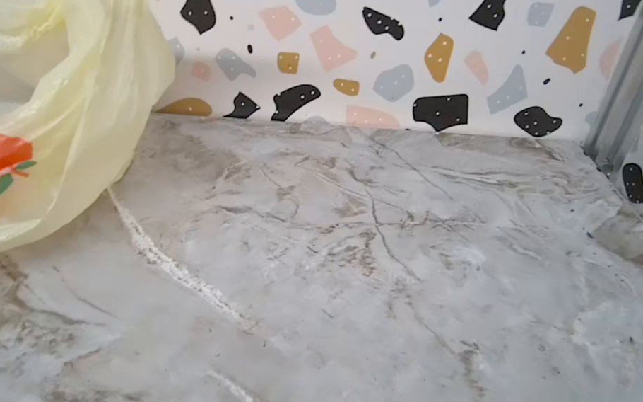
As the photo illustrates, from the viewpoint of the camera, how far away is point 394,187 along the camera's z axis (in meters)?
0.380

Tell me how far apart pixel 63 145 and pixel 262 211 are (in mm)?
131

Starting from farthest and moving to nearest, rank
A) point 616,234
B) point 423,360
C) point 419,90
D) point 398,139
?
1. point 419,90
2. point 398,139
3. point 616,234
4. point 423,360

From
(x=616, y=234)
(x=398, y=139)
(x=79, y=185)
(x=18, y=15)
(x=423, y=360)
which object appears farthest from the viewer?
(x=398, y=139)

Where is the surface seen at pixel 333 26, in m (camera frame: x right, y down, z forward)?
(0.011, -0.149, 0.466)

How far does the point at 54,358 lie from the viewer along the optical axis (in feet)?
0.738

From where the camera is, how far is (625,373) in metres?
0.247

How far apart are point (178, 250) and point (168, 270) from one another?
0.67 inches

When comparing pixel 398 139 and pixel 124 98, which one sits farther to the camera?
pixel 398 139

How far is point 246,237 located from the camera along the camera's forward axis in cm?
31.5

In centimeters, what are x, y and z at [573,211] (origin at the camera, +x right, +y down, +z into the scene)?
(19.2, 0.9, 37.3)

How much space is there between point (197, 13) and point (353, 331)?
333mm

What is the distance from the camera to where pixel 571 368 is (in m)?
0.246

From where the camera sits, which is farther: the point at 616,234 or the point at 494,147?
the point at 494,147

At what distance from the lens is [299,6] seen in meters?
0.459

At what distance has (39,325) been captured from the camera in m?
0.241

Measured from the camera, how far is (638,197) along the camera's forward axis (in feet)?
1.554

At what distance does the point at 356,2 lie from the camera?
458mm

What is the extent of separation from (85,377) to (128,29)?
0.582 feet

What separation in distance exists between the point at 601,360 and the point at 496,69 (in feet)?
0.999

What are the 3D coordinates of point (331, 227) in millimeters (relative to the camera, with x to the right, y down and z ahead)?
(6, 18, 331)

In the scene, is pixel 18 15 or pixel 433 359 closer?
pixel 433 359

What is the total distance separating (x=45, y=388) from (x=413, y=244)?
8.95 inches
